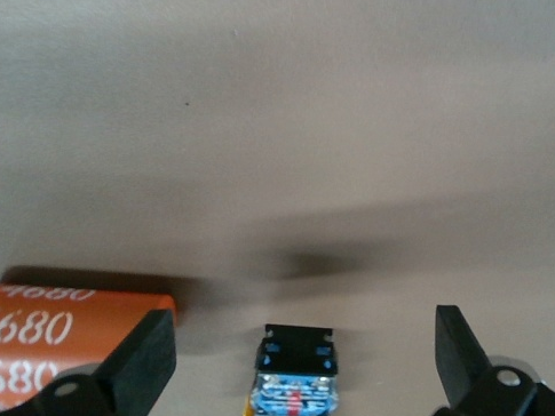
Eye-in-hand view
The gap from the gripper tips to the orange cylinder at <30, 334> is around 10.6 cm.
